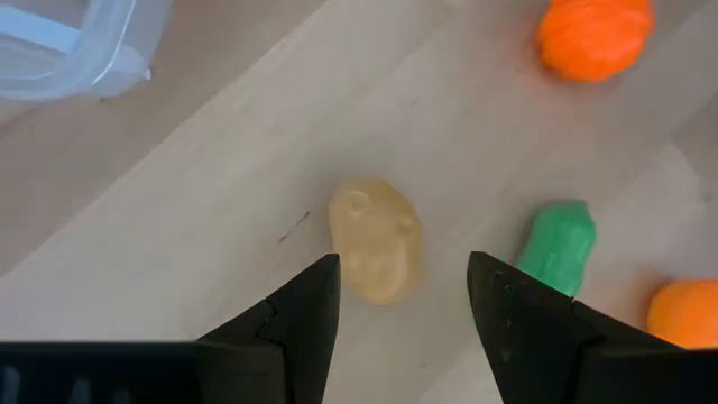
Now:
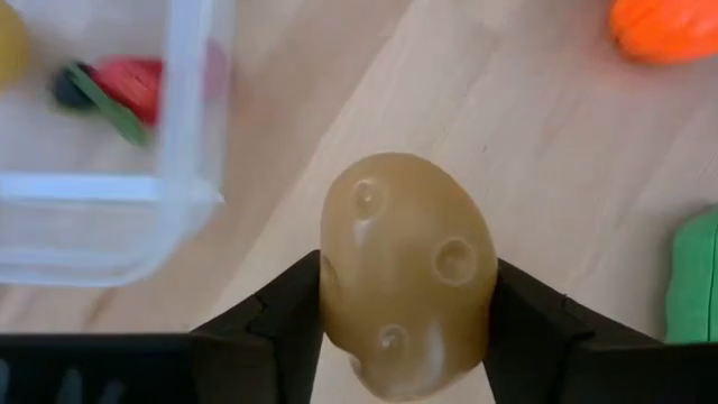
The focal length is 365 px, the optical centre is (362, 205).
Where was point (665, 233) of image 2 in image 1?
[532, 214]
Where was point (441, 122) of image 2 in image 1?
[383, 69]
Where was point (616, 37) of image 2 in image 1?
[540, 45]
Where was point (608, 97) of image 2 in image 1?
[522, 92]
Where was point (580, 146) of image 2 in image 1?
[490, 126]
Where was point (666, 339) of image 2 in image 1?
hidden
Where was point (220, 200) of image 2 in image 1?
[146, 75]
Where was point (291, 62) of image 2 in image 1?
out of view
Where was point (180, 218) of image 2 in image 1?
[108, 55]
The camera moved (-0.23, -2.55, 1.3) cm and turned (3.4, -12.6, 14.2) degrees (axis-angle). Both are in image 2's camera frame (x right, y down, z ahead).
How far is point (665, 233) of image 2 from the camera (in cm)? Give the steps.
Same point in image 1: (532, 214)
Lens distortion: small
With the camera's turn undone = (532, 214) rotated by (-3.4, 12.6, -14.2) degrees = (641, 179)
Parallax in y = 179 - 233 = -54 px
Pixels from centre = 179 - 205 = -26 px
Depth = (focal length * move down - pixels from centre * move ahead) / parallax = (365 * (-2.55) - (-26) * 1.3) / (-54) = (-930.75 - (-33.8)) / (-54) = -896.95 / (-54) = 16.6 cm
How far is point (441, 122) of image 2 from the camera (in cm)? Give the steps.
Same point in image 1: (383, 69)
Lens distortion: small
With the camera's turn undone = (383, 69) rotated by (-3.4, 12.6, -14.2) degrees = (431, 79)
Parallax in y = 79 - 122 = -43 px
Pixels from centre = 79 - 205 = -126 px
Depth = (focal length * move down - pixels from centre * move ahead) / parallax = (365 * (-2.55) - (-126) * 1.3) / (-43) = (-930.75 - (-163.8)) / (-43) = -766.95 / (-43) = 17.8 cm
